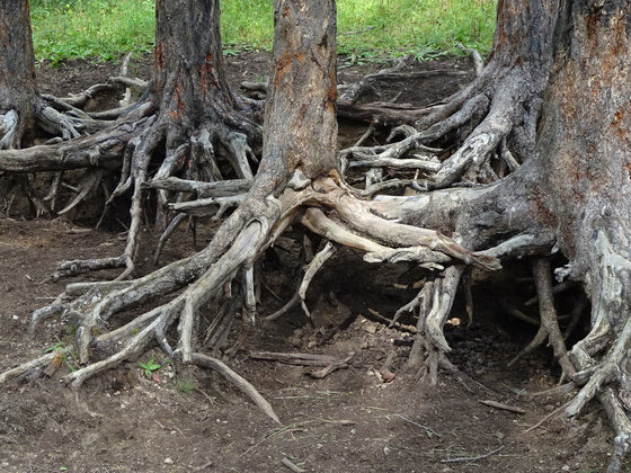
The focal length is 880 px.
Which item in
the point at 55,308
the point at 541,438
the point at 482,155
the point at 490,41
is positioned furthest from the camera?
the point at 490,41

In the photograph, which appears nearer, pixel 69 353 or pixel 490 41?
pixel 69 353

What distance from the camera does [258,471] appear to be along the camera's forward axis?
4.46m

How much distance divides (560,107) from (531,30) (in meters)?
2.59

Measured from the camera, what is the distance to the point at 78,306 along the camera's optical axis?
5.61 metres

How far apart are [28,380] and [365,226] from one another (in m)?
2.40

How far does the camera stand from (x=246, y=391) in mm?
5169

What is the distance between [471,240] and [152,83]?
379 cm

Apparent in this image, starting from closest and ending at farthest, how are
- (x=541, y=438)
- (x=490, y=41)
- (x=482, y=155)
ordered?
(x=541, y=438), (x=482, y=155), (x=490, y=41)

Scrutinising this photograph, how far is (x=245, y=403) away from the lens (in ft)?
17.0

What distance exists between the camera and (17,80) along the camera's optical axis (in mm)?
8334

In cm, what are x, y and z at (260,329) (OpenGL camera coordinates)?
(-40, -68, -640)

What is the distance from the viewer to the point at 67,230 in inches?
312

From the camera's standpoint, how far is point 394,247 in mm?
5833

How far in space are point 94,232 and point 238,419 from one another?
3.49 metres

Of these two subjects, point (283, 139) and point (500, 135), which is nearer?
point (283, 139)

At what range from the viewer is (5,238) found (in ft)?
24.9

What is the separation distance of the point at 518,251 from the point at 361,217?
107 cm

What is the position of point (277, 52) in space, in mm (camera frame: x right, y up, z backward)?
(-256, 1247, -5918)

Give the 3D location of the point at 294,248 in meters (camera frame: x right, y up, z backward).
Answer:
(-0.18, -0.10, -7.45)

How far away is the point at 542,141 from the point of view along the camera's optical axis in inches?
220

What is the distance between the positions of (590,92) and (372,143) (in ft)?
12.0
